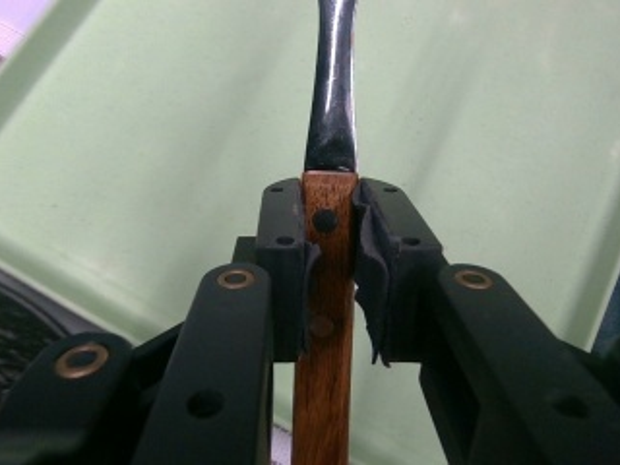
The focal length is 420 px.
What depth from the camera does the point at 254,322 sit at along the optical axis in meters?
0.07

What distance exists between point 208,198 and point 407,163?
3.59 inches

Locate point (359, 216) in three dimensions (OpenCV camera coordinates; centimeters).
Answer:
(1.1, -0.4, 9.8)

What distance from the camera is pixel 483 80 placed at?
0.677ft

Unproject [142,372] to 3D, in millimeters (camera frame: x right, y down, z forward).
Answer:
(-27, 22, 66)

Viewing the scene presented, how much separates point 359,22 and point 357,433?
0.612 feet

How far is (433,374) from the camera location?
78 millimetres

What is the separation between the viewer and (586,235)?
0.640 feet

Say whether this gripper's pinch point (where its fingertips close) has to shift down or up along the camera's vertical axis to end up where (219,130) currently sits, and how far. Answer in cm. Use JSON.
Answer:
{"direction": "up", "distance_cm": 4.7}

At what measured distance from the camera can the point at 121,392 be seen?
0.06 metres

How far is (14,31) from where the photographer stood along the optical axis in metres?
0.19

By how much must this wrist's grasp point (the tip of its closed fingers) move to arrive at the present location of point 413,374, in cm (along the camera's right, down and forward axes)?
(3.6, 5.7, 6.4)

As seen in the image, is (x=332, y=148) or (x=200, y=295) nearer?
(x=200, y=295)

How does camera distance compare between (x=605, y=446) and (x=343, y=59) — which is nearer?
(x=605, y=446)

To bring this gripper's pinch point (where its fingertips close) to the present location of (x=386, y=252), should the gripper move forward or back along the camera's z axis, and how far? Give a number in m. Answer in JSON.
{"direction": "back", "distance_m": 0.029}

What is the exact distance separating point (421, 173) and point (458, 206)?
2.2 cm

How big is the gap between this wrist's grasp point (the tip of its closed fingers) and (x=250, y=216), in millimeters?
77

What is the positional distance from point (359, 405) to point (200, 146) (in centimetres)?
12.9

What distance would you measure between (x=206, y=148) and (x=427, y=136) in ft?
0.33

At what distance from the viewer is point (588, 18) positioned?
0.22 m

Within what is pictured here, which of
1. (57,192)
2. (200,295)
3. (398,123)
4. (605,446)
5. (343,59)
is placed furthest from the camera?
(398,123)

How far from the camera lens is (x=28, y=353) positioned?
0.15 meters

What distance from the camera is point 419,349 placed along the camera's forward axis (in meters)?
0.08

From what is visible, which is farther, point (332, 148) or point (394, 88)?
point (394, 88)

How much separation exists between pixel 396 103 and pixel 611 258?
117mm

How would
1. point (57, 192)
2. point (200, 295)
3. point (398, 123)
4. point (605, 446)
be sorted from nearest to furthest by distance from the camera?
1. point (605, 446)
2. point (200, 295)
3. point (57, 192)
4. point (398, 123)

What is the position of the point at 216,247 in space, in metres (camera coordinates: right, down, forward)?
(-0.040, 0.006, 0.177)
